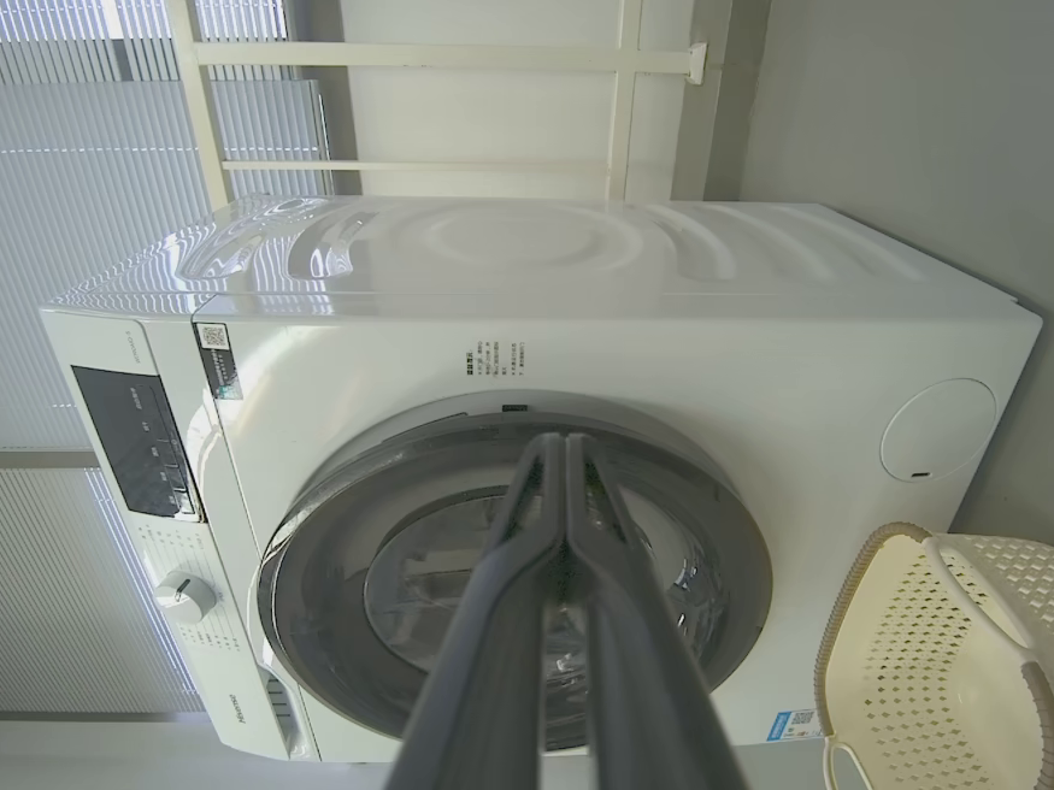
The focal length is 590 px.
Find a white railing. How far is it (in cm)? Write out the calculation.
Location: (619, 59)
Opposite edges: (179, 65), (705, 54)
Size in the image = sqrt((705 - 179)**2 + (65 - 54)**2) = 526 px
Real size ~ 91.8 cm
Depth = focal length * real size / size in the image = 590 * 91.8 / 526 = 103.0 cm
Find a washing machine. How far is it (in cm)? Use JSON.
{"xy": [324, 358], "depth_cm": 43.9}
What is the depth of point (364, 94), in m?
1.126
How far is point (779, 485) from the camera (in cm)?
51.9
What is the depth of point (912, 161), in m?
0.654
